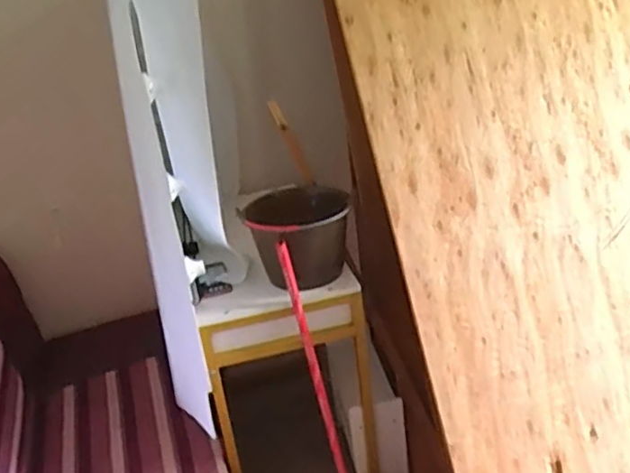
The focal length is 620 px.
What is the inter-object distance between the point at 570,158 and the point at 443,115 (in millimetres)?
342

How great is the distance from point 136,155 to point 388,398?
0.946 m

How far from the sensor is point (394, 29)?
4.955ft

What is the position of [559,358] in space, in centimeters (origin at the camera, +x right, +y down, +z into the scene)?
(56.8, 28.4, 147.1)

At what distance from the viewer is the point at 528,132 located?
5.072 feet

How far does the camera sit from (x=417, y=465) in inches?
71.72

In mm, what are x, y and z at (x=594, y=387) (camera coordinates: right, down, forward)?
(651, 352, 1476)

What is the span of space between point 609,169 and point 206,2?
1.230 m

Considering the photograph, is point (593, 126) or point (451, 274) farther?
point (593, 126)

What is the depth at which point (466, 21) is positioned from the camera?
5.148ft

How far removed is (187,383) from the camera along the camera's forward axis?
4.779 ft

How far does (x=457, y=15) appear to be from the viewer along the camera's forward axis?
1.566 m

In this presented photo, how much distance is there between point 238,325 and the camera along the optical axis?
1.459 metres

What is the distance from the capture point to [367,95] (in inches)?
57.89

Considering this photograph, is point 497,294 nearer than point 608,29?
Yes

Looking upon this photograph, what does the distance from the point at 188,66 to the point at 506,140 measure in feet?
2.538

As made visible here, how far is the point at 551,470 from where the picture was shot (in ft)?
4.648

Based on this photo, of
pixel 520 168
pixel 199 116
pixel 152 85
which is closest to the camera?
pixel 152 85

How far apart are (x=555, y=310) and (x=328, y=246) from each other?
1.827 ft

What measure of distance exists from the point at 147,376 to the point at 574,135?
4.487 ft

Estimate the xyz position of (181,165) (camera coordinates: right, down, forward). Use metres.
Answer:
(-0.309, -0.164, 1.436)

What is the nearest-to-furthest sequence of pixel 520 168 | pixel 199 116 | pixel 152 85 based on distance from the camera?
pixel 152 85 → pixel 199 116 → pixel 520 168

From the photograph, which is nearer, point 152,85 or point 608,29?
point 152,85
